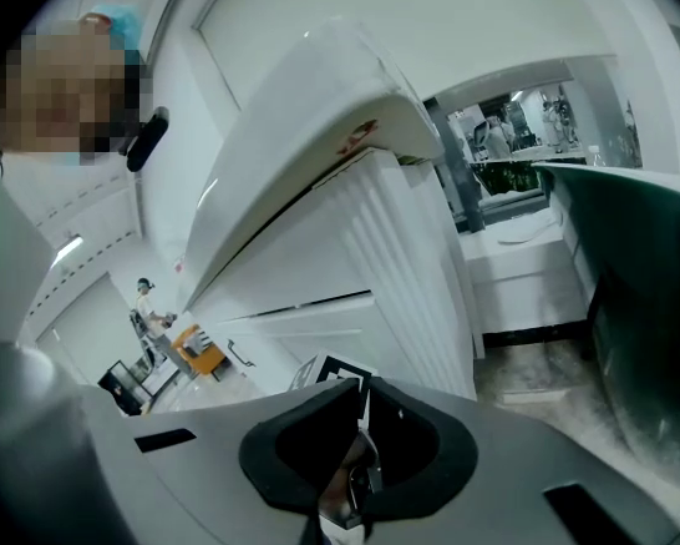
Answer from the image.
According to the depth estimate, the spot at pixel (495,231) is 0.566m from the camera.
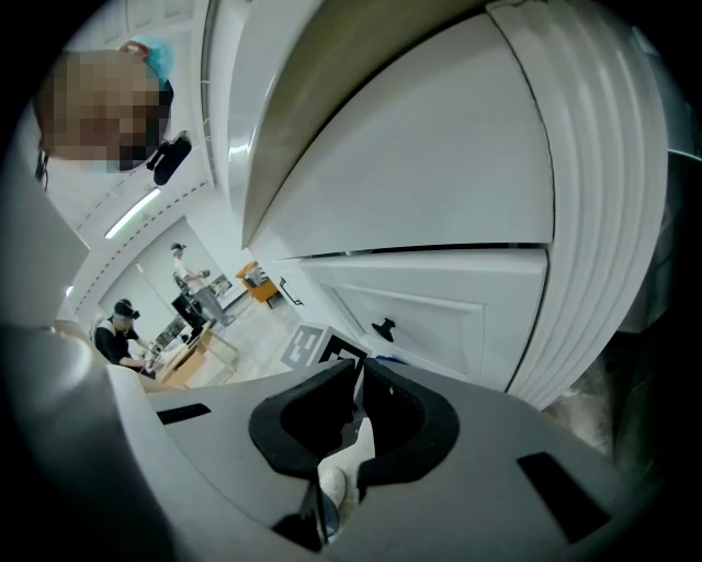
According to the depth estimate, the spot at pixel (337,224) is 0.139m from the camera.
